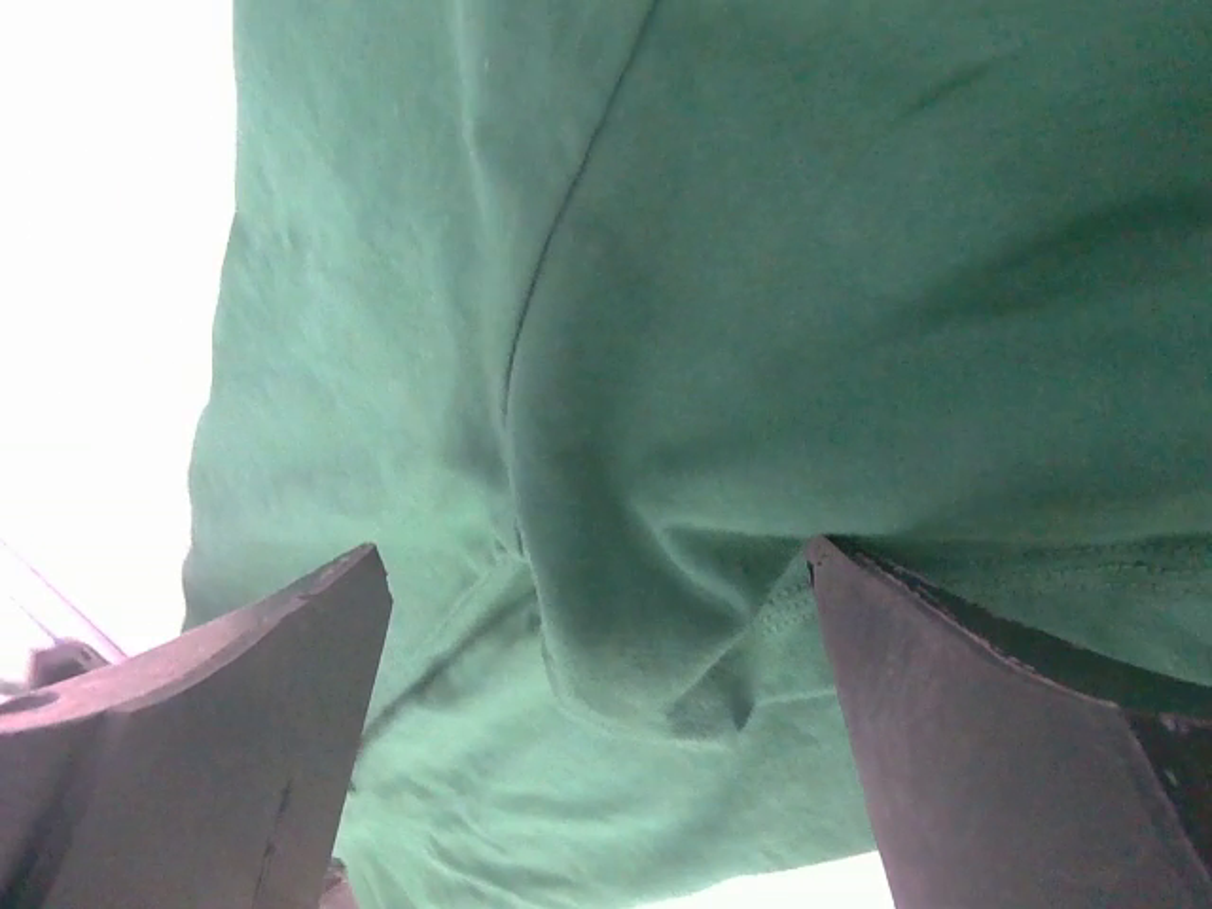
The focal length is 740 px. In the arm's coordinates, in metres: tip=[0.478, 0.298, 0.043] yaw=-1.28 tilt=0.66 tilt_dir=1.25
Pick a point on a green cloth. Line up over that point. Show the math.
Green cloth: pixel (644, 570)
Spot straight below the gripper: (626, 522)
Error right in the image ≈ 0.005 m
Error up in the image ≈ -0.011 m
Image right, in the arm's axes = (cos(yaw), sin(yaw)) = (cos(-1.28), sin(-1.28)) = (0.287, -0.958)
Image up, in the arm's axes = (-sin(yaw), cos(yaw)) = (0.958, 0.287)
Move = error right · image right + error up · image up = 0.005 · (0.287, -0.958) + (-0.011) · (0.958, 0.287) = (-0.009, -0.008) m
Target = tip + move = (0.478, 0.298) + (-0.009, -0.008) = (0.469, 0.290) m
Distance to move = √((-0.009)² + (-0.008)²) = 0.012 m
Already lined up (within 0.02 m)? 0.012 < 0.02, so yes
